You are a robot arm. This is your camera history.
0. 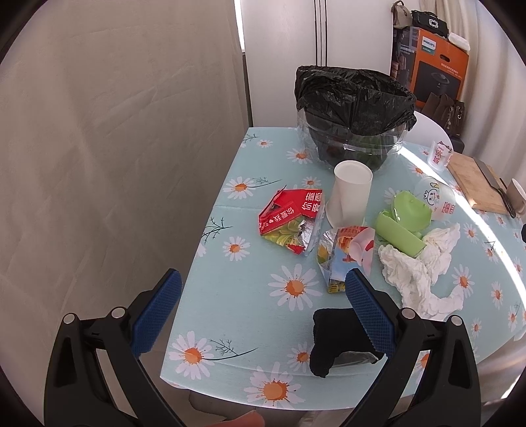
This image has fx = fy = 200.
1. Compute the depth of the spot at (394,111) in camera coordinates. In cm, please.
approx. 22.9 cm
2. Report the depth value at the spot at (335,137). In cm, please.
approx. 30.5 cm
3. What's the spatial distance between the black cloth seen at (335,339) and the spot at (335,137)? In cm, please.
approx. 29.1 cm
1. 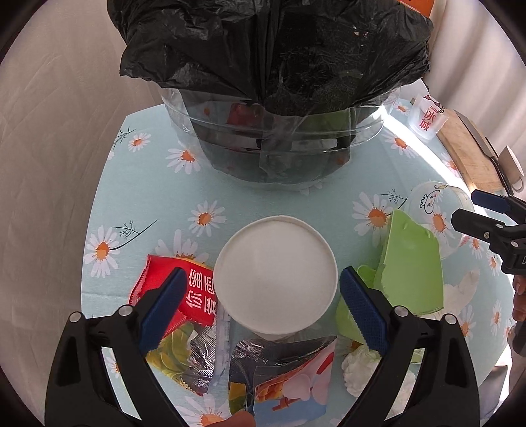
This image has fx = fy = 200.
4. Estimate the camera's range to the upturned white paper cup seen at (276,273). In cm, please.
approx. 8.3 cm
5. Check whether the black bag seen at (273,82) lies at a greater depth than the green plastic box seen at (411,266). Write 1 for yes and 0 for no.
0
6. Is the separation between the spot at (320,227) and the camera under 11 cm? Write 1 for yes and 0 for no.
0
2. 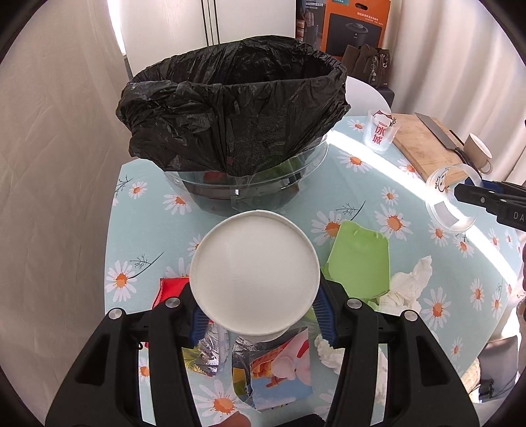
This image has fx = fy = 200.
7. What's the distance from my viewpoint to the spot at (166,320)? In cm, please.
approx. 6.2 cm
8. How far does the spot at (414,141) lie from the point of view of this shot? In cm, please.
approx. 35.5 cm
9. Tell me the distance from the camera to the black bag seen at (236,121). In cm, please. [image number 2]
approx. 12.4 cm
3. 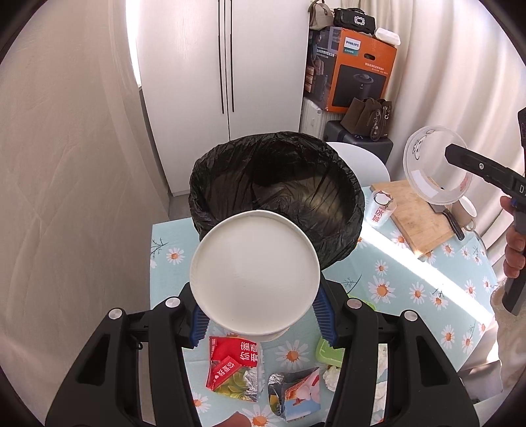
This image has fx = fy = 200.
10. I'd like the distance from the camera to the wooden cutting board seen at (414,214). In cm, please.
approx. 45.7 cm
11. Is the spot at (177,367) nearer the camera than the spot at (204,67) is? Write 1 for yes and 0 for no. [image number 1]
0
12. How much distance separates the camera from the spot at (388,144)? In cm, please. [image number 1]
approx. 24.4 cm
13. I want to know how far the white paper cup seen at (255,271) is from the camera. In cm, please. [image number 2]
approx. 7.9 cm
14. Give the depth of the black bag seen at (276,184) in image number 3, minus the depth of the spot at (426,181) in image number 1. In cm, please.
20.9 cm
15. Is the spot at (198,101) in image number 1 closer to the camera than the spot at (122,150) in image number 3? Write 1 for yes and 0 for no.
1
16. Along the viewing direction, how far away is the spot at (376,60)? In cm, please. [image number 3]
approx. 75.9 cm
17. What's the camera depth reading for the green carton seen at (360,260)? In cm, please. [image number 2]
approx. 20.5 cm
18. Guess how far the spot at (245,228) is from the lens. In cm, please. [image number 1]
approx. 9.1 cm
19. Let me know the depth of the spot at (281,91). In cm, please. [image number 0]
approx. 122.2 cm
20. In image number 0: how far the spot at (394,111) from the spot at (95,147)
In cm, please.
approx. 51.0 cm
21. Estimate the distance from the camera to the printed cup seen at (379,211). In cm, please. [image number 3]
approx. 39.9 cm
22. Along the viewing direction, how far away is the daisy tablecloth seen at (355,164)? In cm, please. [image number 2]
approx. 32.9 cm
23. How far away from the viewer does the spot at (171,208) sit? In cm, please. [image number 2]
approx. 28.7 cm
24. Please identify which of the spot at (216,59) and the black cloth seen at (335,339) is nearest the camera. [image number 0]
the black cloth seen at (335,339)
